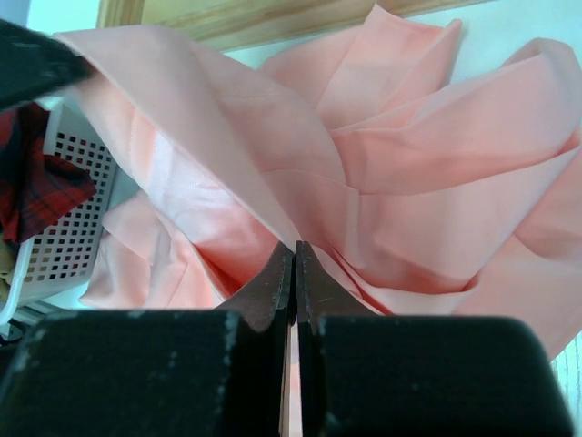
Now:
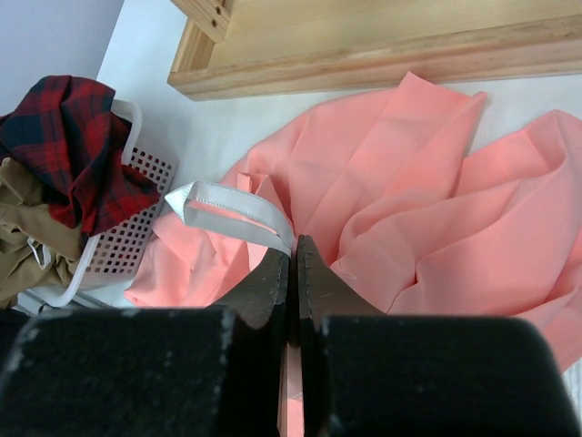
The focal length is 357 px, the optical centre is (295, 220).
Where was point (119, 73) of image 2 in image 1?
hidden
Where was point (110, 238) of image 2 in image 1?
[50, 241]
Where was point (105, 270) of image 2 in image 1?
[52, 277]
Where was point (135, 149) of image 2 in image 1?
[60, 135]
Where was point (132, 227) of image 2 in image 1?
[75, 224]
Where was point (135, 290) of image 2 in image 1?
[91, 295]
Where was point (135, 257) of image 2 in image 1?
[86, 256]
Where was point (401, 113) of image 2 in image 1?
[364, 57]
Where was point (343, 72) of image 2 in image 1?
[291, 15]
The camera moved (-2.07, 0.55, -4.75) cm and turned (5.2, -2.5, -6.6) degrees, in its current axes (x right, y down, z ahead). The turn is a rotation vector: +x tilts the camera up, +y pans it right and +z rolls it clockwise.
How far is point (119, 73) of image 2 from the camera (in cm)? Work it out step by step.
In image 1: hidden, so can't triangulate
Depth by eye ≈ 70.9 cm
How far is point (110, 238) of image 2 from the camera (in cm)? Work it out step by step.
In image 1: (50, 241)
Lens distortion: small
Corrected for the turn = (50, 241) rotated by (-5.2, 2.5, 6.6) degrees = (68, 246)
Disparity in x = 68 - 110 = -42 px
Pixels from centre = 68 - 295 = -227 px
Depth = (focal length × move right - pixels from centre × move ahead) / disparity = (357 × (-2.07) - (-227) × (-4.75)) / (-42) = (-738.99 - 1078.25) / (-42) = -1817.24 / (-42) = 43.3 cm
